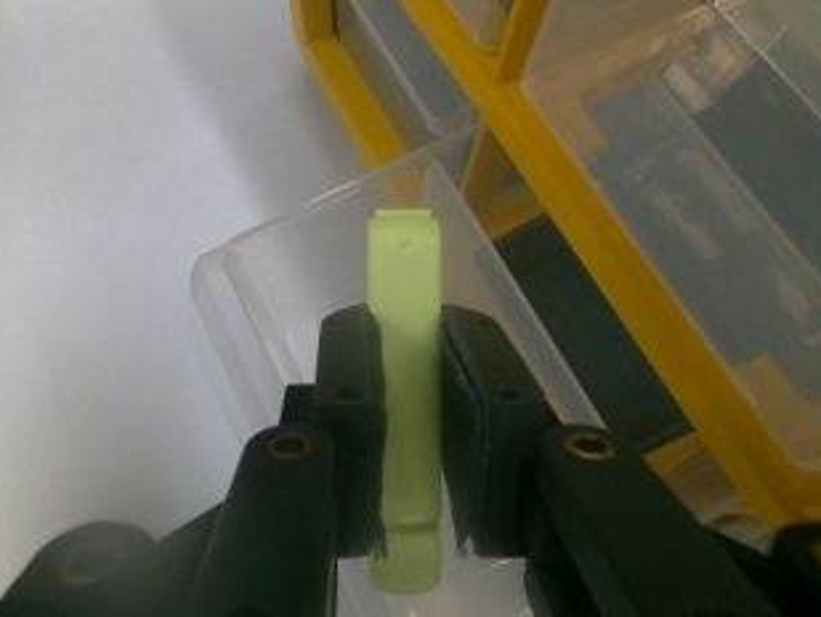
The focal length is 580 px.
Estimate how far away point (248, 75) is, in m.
0.299
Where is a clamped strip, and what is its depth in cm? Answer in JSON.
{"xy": [405, 386], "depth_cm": 9.1}
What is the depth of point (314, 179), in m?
0.279
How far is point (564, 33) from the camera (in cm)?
13.1
